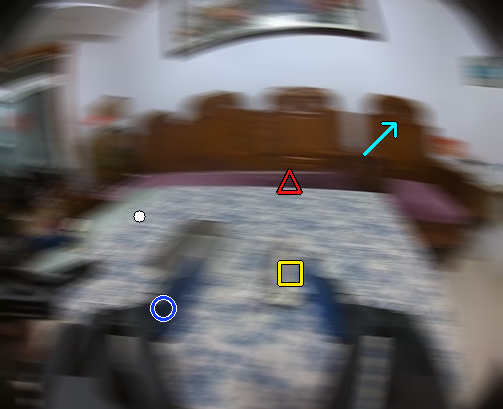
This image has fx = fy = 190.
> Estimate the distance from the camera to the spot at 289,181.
118.4 cm.
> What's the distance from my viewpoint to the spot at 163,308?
7.5 cm.
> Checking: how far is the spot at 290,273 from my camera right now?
37.9 cm.
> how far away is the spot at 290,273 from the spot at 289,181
87.8 cm.
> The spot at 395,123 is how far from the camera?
104.0 cm.
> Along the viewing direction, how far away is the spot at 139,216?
71.5 cm.
